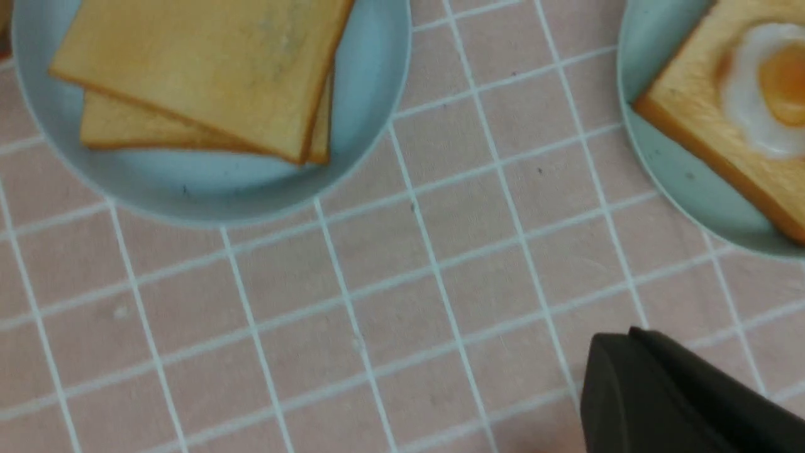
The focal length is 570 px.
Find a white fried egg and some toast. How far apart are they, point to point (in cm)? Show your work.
White fried egg: at (764, 79), depth ~ 28.3 cm
Toast: at (216, 61), depth ~ 26.9 cm
Offset in the image plane ~ 26.7 cm
Depth offset = 28.3 - 26.9 = 1.4 cm
Straight-line distance = sqrt(offset in the image plane**2 + depth offset**2) = sqrt(26.7**2 + 1.4**2) = 26.7 cm
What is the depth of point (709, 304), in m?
0.31
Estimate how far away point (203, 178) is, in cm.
29.5
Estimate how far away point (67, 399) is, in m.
0.28
